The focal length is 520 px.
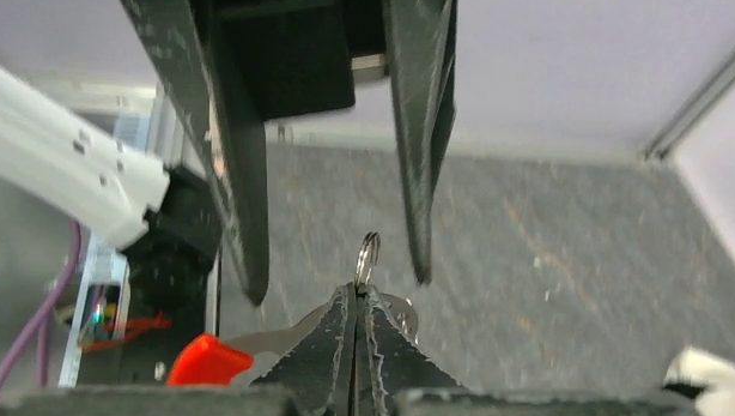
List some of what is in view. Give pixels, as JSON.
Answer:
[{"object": "thin silver ring", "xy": [368, 254]}]

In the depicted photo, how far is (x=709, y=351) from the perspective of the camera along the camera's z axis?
2.015 feet

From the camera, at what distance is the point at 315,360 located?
8.9cm

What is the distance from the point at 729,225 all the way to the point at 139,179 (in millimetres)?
803

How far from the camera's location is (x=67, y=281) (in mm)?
486

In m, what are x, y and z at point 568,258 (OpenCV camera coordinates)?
(0.256, 0.065, 0.660)

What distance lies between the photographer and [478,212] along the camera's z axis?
0.675 m

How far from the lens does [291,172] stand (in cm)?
64.7

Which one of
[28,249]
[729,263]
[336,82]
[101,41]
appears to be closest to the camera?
[336,82]

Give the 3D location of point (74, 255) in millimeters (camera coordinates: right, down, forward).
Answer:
(-288, 47, 503)

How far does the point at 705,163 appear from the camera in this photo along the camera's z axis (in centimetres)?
82.1

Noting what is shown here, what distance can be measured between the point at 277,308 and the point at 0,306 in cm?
24.9

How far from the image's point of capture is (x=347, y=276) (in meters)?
0.567

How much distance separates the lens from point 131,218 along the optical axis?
0.373m

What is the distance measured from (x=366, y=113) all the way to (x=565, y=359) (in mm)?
408

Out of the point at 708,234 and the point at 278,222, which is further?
the point at 708,234

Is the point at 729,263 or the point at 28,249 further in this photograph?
the point at 729,263

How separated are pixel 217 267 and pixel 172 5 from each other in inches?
16.75
